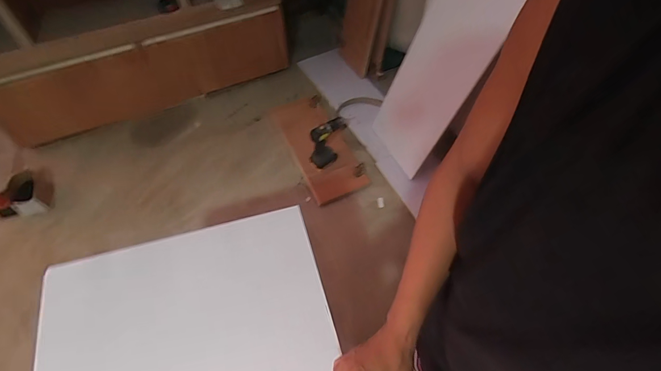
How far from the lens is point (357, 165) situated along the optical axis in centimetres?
170.0

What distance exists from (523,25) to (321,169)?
1.42 m

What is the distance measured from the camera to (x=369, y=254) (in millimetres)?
1483

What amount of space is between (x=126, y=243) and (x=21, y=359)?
497 millimetres

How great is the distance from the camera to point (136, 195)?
1642mm

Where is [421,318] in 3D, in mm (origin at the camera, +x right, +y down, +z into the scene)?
(114, 167, 467)

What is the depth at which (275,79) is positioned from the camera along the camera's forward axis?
6.847 feet

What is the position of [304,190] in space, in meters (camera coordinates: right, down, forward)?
(-0.115, 0.021, 1.618)

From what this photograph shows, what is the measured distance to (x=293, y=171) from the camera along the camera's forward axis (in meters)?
1.94

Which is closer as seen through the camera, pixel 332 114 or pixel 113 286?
pixel 113 286

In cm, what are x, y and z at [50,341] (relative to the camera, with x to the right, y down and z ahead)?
(-48.1, 26.7, 63.9)

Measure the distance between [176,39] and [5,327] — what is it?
1375 millimetres

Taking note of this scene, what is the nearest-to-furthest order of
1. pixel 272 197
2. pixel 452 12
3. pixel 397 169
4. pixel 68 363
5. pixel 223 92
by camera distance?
pixel 68 363 → pixel 452 12 → pixel 272 197 → pixel 397 169 → pixel 223 92

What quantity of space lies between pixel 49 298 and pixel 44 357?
97 millimetres

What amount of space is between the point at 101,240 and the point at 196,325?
1.06 m

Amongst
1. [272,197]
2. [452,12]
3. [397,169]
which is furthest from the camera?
[397,169]

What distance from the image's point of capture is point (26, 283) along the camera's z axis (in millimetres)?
1355

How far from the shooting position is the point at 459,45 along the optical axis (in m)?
1.42

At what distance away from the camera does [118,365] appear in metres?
0.66

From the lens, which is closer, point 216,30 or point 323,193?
point 323,193

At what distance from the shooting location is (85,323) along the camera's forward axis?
65.9 centimetres

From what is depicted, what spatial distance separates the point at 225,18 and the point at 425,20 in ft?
3.10

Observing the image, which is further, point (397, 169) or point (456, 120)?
point (397, 169)
